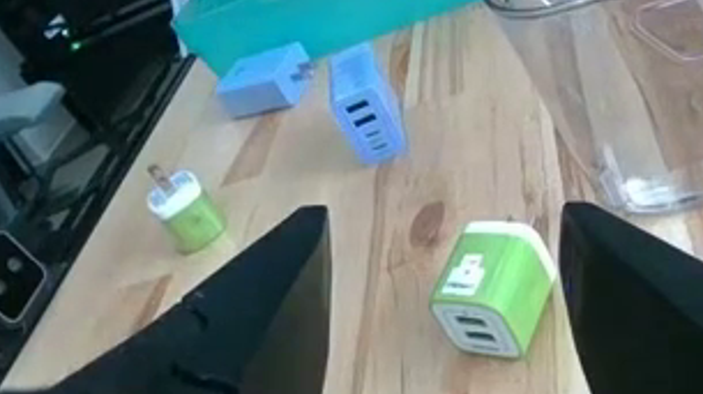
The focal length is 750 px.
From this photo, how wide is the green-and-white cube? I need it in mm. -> About 37 mm.
